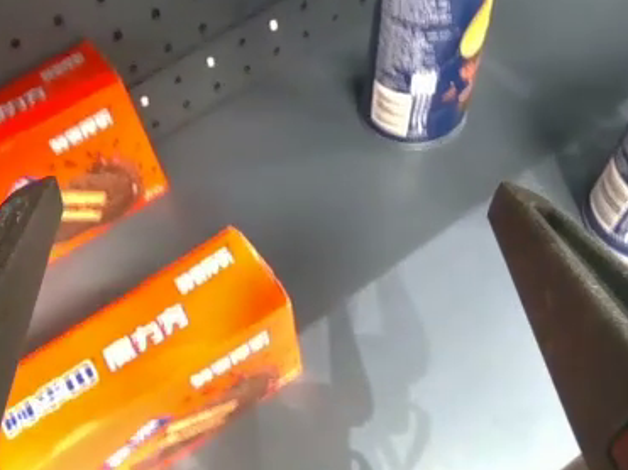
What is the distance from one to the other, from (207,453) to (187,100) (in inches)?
8.63

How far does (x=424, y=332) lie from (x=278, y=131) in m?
0.160

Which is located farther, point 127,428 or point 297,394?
point 297,394

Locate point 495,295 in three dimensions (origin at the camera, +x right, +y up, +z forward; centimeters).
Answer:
(9.5, -3.1, 31.6)

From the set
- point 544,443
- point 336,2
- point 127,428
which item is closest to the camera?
point 127,428

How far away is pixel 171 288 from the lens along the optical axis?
20.6 cm

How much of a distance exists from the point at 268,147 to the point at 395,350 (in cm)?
15.3

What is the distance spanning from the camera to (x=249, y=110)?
0.386 m

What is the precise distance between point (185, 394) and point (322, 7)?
0.932 feet

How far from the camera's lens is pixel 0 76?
0.886 ft

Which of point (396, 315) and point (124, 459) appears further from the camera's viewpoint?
point (396, 315)

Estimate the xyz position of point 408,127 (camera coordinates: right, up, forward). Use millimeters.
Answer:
(55, 64, 345)

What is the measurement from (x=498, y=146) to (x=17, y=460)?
1.020ft

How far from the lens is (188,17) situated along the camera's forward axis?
321 mm

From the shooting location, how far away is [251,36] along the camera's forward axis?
36.2 centimetres

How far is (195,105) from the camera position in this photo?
1.225ft

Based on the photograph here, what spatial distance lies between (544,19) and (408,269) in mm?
225

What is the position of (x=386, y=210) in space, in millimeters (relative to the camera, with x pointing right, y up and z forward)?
(42, 15, 344)

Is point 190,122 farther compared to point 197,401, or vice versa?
point 190,122

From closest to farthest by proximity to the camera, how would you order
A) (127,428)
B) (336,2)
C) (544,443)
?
(127,428), (544,443), (336,2)

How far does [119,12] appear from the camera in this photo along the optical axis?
0.289 metres

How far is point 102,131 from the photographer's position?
0.282 metres

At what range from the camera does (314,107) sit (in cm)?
38.5
